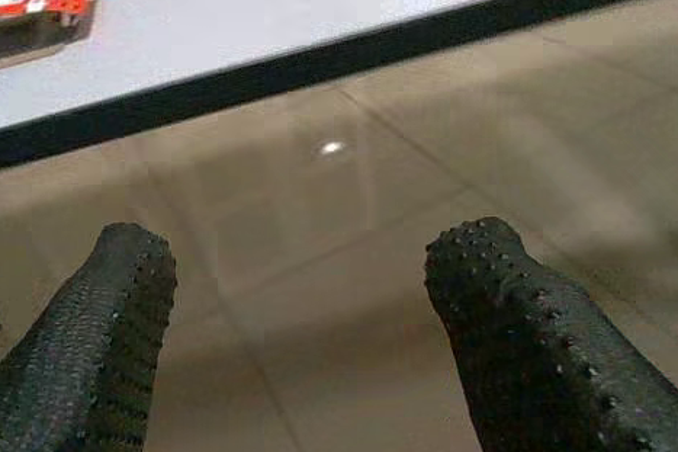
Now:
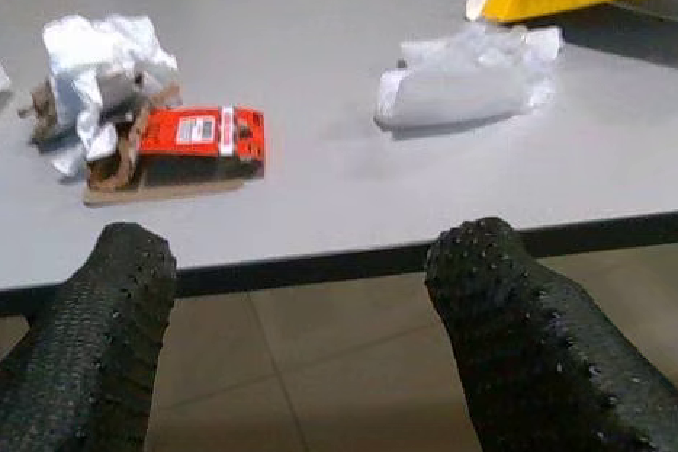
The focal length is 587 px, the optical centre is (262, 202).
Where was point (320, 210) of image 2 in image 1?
[144, 55]
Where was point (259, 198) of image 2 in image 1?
[79, 57]
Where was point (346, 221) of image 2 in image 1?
[170, 60]
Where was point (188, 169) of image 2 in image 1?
[4, 42]
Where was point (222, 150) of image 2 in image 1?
[30, 8]
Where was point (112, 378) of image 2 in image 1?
on the gripper
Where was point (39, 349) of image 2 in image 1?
on the gripper
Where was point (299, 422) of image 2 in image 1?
[250, 348]
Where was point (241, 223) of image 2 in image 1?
[56, 82]
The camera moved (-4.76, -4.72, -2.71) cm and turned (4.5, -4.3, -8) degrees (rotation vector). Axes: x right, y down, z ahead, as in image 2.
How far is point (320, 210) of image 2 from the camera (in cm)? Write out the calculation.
In image 1: (144, 55)
Lens distortion: small
Corrected for the turn = (144, 55) rotated by (-4.5, 4.3, 8) degrees = (208, 93)
Disparity in y = 93 − 210 = -117 px
Pixels from centre = 93 − 202 = -109 px
Depth = (focal length × move down − pixels from centre × move ahead) / disparity = (587 × (-4.72) − (-109) × (-2.71)) / (-117) = (-2770.64 − 295.39) / (-117) = -3066.03 / (-117) = 26.2 cm
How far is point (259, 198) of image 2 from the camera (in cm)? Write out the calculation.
In image 1: (79, 57)
Lens distortion: small
Corrected for the turn = (79, 57) rotated by (-4.5, 4.3, 8) degrees = (147, 87)
Disparity in x = 147 − 259 = -112 px
Pixels from centre = 147 − 262 = -115 px
Depth = (focal length × move right − pixels from centre × move ahead) / disparity = (587 × (-4.76) − (-115) × (-2.71)) / (-112) = (-2794.12 − 311.65) / (-112) = -3105.77 / (-112) = 27.7 cm
